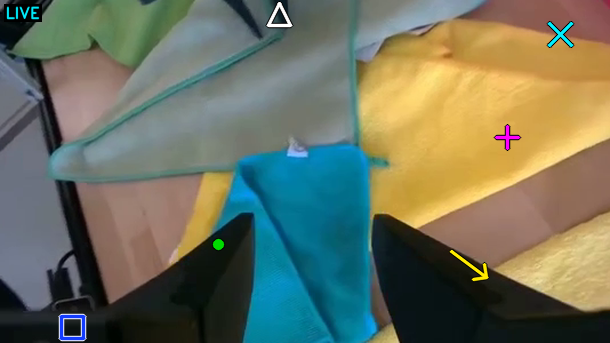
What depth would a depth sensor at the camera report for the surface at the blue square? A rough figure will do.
~0.03 m.
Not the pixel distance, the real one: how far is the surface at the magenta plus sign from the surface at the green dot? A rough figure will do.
~0.26 m.
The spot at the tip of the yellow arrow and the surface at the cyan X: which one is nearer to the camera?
The spot at the tip of the yellow arrow.
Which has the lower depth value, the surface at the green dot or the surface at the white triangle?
The surface at the green dot.
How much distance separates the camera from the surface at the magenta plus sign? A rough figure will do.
~0.28 m.
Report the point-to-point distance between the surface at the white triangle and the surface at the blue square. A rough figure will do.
~0.36 m.
